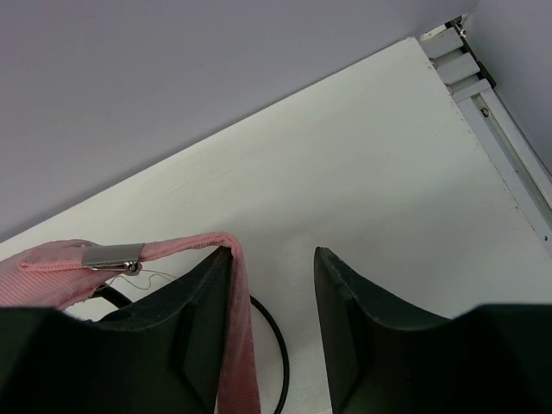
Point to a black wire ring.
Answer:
(276,345)

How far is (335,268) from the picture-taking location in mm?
111

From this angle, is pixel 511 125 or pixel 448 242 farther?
pixel 511 125

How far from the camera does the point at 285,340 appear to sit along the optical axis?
0.286 metres

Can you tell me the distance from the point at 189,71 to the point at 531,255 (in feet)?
0.966

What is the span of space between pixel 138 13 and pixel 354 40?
0.175m

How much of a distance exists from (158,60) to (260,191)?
0.138 meters

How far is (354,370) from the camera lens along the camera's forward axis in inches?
2.78

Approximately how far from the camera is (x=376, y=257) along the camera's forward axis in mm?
283

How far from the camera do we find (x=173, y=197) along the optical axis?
0.329 meters

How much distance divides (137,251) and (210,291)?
0.187ft

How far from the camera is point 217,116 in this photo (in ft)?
1.017

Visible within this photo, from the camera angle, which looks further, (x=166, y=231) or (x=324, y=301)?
(x=166, y=231)

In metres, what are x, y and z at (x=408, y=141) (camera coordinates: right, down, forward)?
(0.117, -0.056, 0.294)

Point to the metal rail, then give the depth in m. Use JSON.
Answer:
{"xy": [500, 147], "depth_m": 0.296}

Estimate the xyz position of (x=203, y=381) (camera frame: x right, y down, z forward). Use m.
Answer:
(-0.019, 0.047, 0.091)

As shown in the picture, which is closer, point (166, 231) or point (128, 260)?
point (128, 260)

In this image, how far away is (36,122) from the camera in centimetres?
23.2

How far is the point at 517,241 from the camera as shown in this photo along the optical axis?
0.264 m
